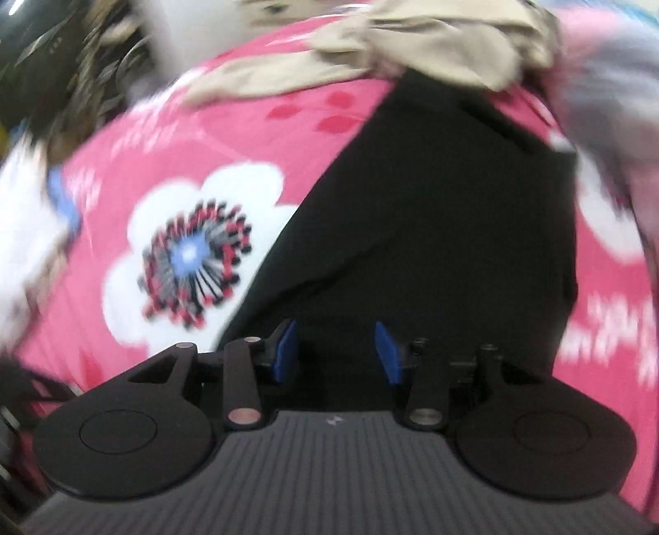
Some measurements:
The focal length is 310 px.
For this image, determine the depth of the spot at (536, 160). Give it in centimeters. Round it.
25 centimeters
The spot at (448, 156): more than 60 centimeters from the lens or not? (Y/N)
N
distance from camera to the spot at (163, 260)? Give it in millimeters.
234 millimeters
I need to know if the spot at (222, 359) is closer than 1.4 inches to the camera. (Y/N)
N
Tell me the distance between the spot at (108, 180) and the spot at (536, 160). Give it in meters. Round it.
0.53 meters
